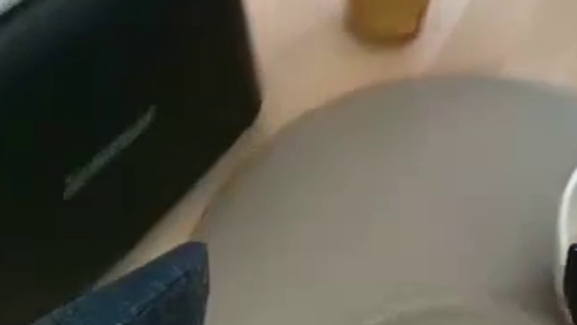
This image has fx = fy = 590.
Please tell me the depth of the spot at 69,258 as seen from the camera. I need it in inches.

Around 12.0 in.

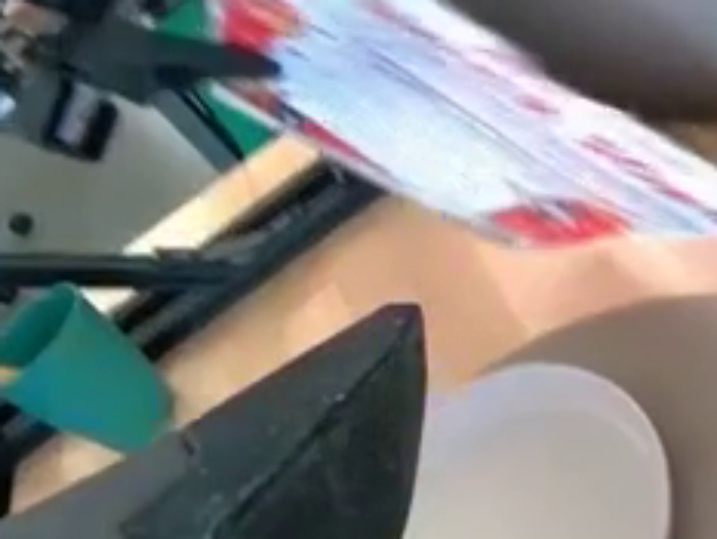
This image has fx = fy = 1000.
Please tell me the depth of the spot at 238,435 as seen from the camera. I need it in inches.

Around 3.1 in.

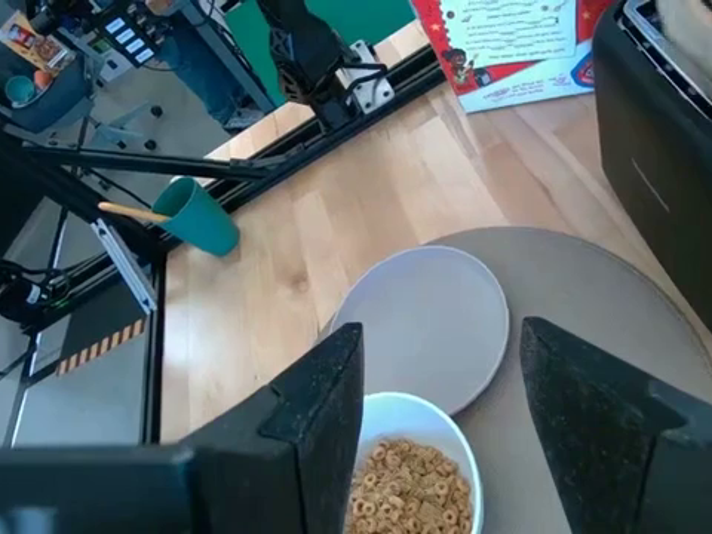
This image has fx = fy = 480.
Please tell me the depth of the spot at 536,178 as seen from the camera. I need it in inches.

Around 19.7 in.

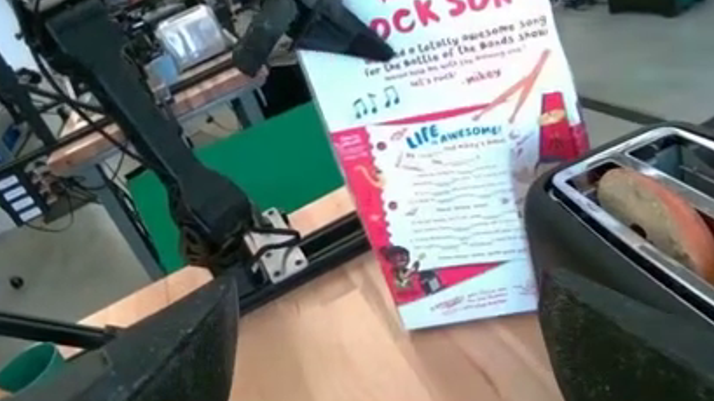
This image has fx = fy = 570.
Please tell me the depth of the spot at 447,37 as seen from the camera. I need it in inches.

Around 17.1 in.

